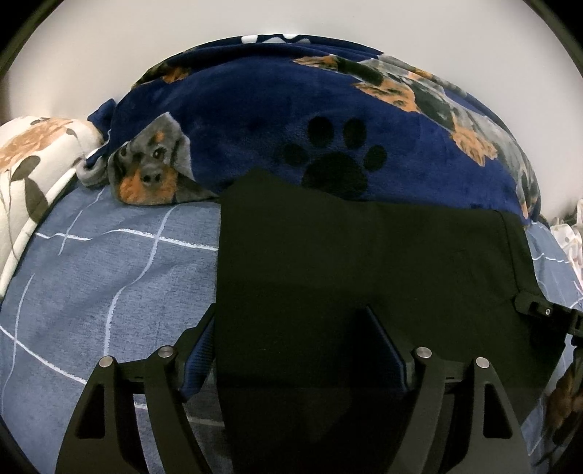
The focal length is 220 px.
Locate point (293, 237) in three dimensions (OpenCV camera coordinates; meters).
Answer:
(0.001, -0.005, 0.131)

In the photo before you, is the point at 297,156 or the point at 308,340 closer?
the point at 308,340

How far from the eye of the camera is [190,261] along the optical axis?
0.140m

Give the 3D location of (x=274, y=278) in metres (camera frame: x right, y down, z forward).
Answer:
(-0.010, 0.017, 0.119)

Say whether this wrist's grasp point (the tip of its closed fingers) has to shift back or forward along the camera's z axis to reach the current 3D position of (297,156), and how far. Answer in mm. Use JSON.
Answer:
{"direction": "forward", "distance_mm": 26}

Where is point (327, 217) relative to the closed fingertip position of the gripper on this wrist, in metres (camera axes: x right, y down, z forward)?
(0.023, -0.054, 0.012)

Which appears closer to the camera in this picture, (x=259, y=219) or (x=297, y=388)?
(x=297, y=388)

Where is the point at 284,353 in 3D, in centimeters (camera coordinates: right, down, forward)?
(-0.4, 5.1, 9.8)

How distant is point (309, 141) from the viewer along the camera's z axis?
0.151 m

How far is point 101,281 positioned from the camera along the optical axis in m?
0.115

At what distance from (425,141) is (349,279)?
13.7cm

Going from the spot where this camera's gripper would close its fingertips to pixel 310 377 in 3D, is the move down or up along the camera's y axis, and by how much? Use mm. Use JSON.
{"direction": "down", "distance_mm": 28}

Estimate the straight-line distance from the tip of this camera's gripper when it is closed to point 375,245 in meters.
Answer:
0.066

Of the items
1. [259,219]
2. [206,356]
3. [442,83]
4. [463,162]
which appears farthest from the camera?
[442,83]

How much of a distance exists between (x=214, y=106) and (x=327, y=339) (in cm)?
17.8

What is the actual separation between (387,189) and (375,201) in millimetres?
14

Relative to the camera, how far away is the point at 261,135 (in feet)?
0.489

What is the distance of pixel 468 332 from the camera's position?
108mm

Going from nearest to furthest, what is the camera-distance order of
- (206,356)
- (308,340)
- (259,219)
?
(206,356), (308,340), (259,219)

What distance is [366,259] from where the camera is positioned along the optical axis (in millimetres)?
134

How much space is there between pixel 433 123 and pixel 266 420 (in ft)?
0.810

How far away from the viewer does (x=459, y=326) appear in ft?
0.364

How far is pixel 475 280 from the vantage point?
0.429 ft

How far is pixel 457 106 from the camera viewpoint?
0.179 m

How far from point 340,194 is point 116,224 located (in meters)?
0.194

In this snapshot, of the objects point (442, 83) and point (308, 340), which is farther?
point (442, 83)

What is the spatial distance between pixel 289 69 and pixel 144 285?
0.202m
